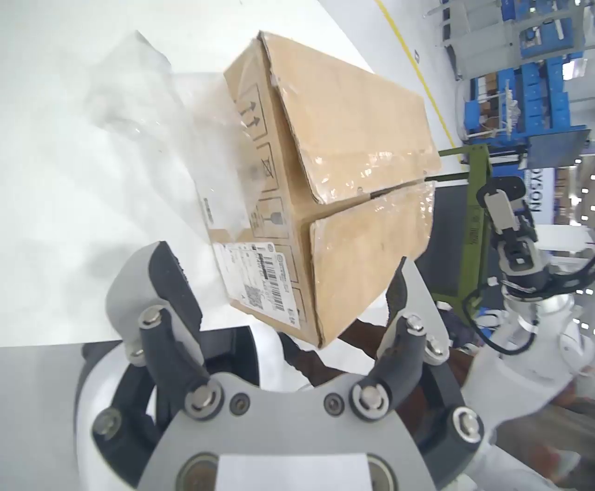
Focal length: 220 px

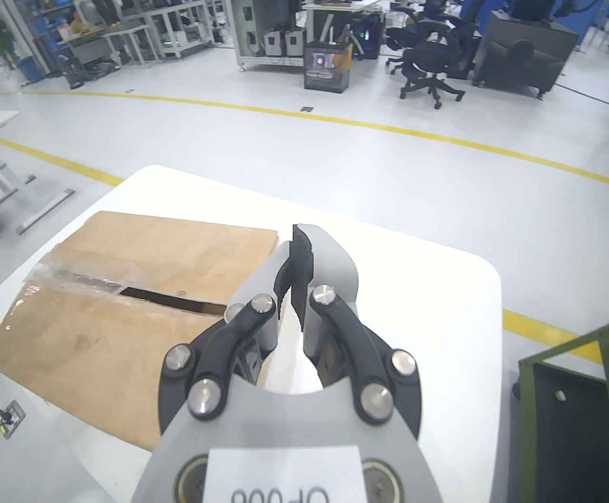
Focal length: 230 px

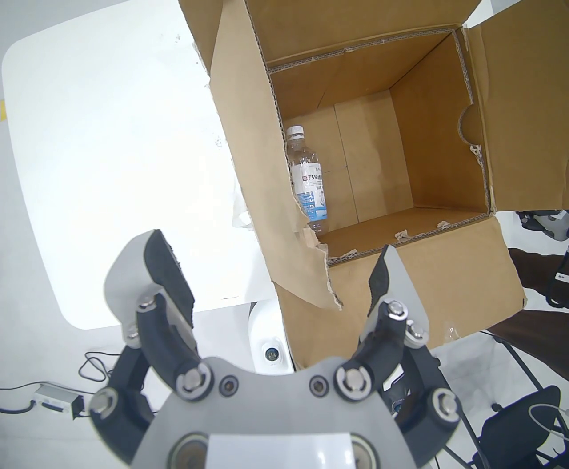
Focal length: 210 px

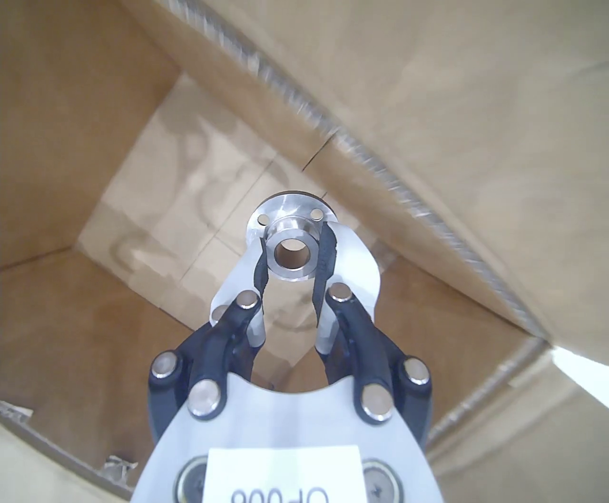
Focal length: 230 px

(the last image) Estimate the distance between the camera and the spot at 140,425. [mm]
~167 mm

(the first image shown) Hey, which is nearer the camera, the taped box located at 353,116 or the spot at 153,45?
The taped box located at 353,116

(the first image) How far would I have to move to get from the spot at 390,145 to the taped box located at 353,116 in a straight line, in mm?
~70 mm

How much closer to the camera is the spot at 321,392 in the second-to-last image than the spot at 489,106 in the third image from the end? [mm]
2050 mm

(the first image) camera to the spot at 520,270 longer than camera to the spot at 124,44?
Yes

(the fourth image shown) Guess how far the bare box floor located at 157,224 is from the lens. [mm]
~241 mm

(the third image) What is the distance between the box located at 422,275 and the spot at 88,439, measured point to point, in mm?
~1977 mm

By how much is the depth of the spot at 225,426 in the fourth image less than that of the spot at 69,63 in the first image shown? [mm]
126 mm

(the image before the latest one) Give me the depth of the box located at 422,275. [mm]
~247 mm

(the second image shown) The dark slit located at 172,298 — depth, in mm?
~252 mm

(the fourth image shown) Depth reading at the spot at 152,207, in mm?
~236 mm

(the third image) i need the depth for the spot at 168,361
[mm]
~65 mm

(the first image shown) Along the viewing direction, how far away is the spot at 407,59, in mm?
~2084 mm

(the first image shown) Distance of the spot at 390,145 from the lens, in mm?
~236 mm

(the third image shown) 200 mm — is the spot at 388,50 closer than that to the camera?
No

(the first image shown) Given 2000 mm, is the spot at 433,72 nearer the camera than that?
No

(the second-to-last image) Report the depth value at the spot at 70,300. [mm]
~414 mm

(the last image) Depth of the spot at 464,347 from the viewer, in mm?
~134 mm

